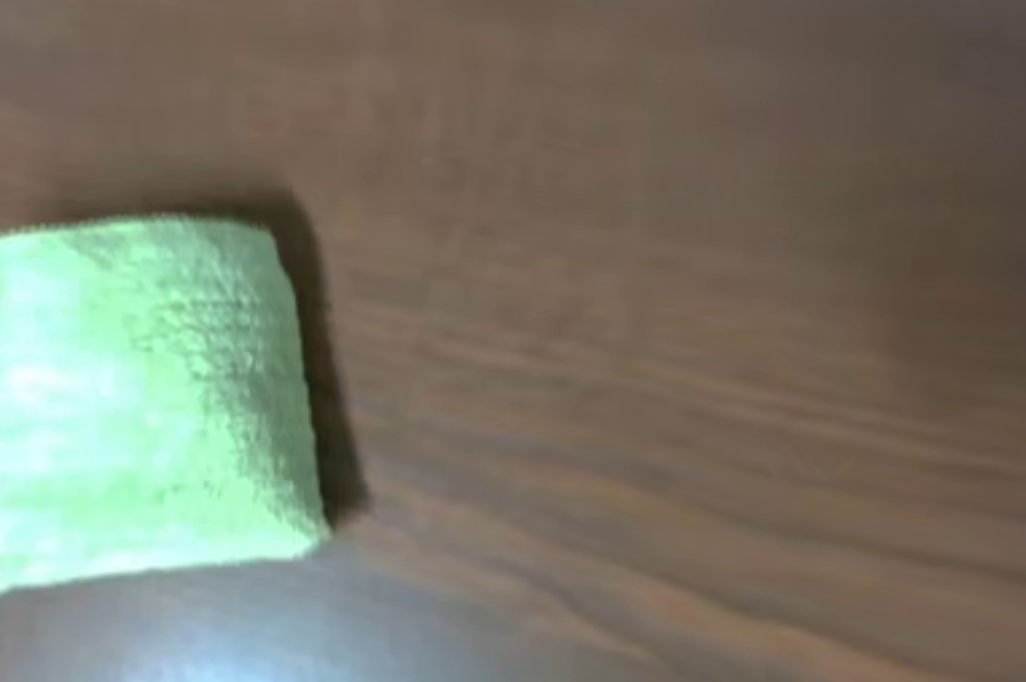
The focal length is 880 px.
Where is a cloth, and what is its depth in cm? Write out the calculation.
Position in the image: (41, 390)
Endpoints: (14, 231), (65, 579)
Apparent size = √((65 - 14)² + (579 - 231)²) = 352 px
Actual size ≈ 10.9 cm
Distance from the camera = focal length × actual size / apparent size = 880 × 10.9 / 352 = 27.2 cm
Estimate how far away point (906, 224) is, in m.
0.258
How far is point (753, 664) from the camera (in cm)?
25.9
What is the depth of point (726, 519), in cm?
26.3
